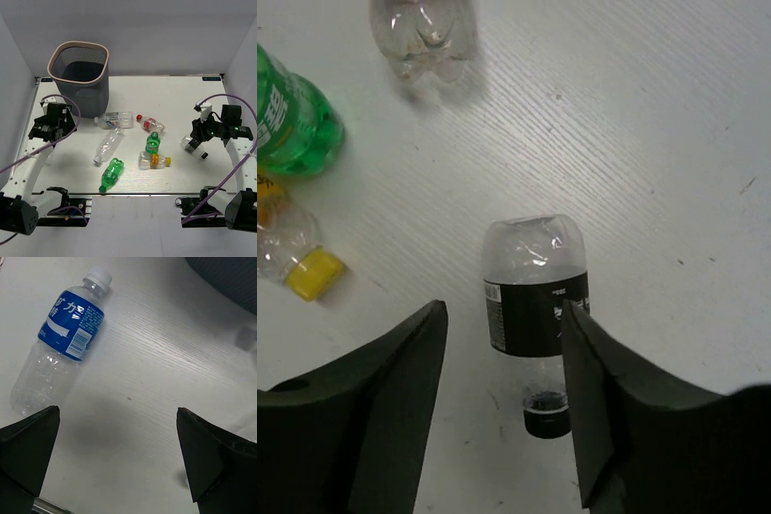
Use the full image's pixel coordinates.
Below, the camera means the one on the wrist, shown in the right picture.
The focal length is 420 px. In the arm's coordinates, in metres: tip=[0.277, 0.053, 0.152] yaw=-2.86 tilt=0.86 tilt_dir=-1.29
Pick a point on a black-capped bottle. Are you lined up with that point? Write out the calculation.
Black-capped bottle: at (534, 284)
Where the gripper would land if lowered vertically: (509, 288)
Error right in the image ≈ 0.013 m
Error up in the image ≈ 0.003 m
Image right, in the arm's axes = (cos(yaw), sin(yaw)) = (cos(-2.86), sin(-2.86)) = (-0.961, -0.278)
Image up, in the arm's axes = (-sin(yaw), cos(yaw)) = (0.278, -0.961)
Move = error right * image right + error up * image up = 0.013 * (-0.961, -0.278) + 0.003 * (0.278, -0.961) = (-0.012, -0.006) m
Target = tip + move = (0.277, 0.053) + (-0.012, -0.006) = (0.265, 0.047) m
Distance to move = sqrt((-0.012)^2 + (-0.006)^2) = 0.013 m
Lined up (within 0.02 m)? 0.013 < 0.02, so yes
